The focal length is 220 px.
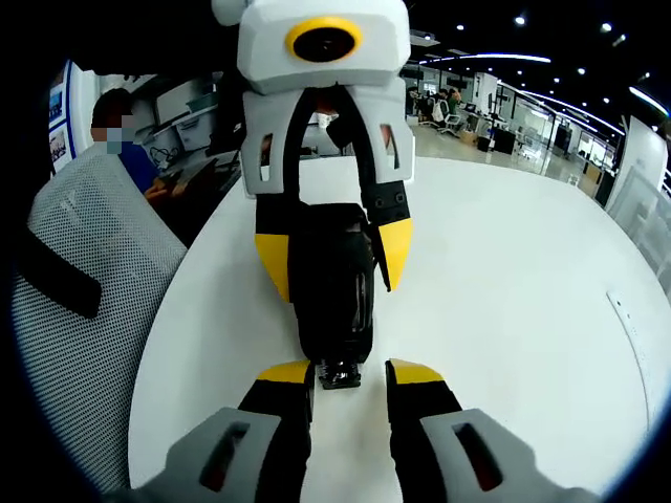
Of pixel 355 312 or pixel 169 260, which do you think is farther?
pixel 169 260

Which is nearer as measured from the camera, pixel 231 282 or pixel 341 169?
pixel 231 282

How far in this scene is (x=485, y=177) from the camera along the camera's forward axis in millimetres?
390

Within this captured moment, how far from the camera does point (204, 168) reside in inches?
25.50

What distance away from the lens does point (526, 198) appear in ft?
1.095

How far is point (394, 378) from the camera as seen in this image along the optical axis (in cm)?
8.7

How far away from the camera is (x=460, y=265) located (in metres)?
0.204

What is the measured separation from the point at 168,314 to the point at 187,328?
0.036 meters

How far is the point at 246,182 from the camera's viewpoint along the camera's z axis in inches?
4.45

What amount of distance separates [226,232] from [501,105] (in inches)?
234.87

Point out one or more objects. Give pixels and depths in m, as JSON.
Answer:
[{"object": "hook", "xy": [338, 372], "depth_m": 0.119}]

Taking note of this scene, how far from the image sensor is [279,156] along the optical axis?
10.9 cm

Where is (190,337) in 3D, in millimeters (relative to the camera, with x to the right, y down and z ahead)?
(-133, 69, 150)

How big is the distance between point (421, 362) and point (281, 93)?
0.190 m

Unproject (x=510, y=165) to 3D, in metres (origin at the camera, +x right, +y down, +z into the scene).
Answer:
(2.893, -1.630, 2.838)

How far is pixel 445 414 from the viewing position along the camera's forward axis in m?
0.054

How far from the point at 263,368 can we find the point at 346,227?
0.113m
